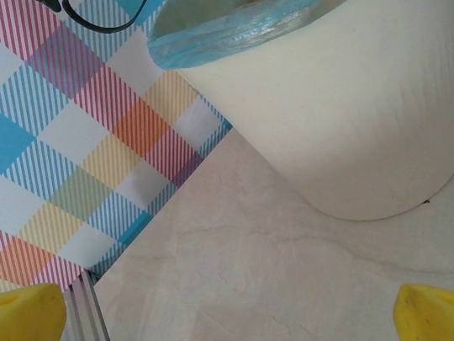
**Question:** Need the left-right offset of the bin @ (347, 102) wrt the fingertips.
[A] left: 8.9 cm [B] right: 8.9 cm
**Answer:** B

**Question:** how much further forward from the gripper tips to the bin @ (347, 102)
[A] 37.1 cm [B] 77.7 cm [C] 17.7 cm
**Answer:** C

